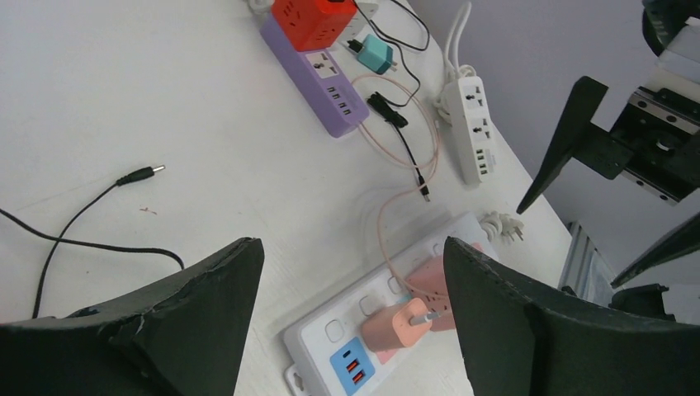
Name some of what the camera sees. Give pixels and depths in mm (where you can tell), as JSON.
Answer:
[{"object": "plug", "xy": [400, 324], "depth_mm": 283}, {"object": "strip", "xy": [330, 334], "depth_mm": 292}, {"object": "red cube", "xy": [314, 12]}]

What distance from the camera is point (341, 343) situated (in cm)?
29.4

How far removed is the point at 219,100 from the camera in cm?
37.8

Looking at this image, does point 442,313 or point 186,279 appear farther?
point 442,313

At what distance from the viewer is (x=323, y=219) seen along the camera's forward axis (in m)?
0.381

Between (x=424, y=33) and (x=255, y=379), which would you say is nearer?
(x=255, y=379)

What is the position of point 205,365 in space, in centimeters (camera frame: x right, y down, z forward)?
(-4.0, 4.5, 9.6)

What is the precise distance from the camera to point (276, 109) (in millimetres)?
414

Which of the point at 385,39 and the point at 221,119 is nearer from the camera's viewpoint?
the point at 221,119

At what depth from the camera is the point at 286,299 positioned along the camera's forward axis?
31.8 centimetres

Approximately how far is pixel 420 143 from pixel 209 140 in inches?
11.83

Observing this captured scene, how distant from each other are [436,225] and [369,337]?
213 millimetres

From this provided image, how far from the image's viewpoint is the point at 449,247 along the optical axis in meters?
0.140

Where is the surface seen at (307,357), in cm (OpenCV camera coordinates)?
(-3.7, 12.2, 27.5)

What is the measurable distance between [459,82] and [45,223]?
496 mm

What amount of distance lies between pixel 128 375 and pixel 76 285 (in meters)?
0.233

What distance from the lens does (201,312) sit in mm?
93

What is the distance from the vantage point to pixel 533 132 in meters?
0.707
